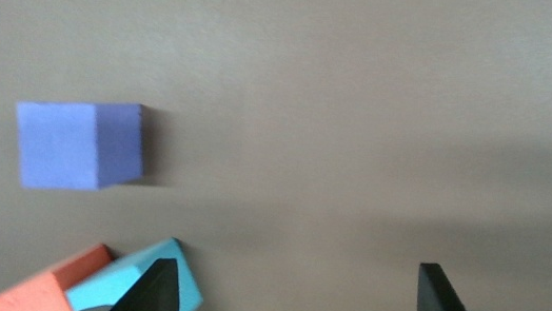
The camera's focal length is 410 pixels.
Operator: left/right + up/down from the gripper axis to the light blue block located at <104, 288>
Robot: left: 0.149 m, then down: 0.064 m
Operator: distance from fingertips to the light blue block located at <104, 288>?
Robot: 0.204 m
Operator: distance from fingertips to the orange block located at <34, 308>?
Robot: 0.257 m
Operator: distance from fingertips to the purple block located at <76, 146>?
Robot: 0.212 m
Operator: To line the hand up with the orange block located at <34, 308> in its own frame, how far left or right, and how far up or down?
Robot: left: 0.206 m, then down: 0.083 m
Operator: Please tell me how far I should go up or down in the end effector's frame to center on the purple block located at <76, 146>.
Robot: up: 0.039 m
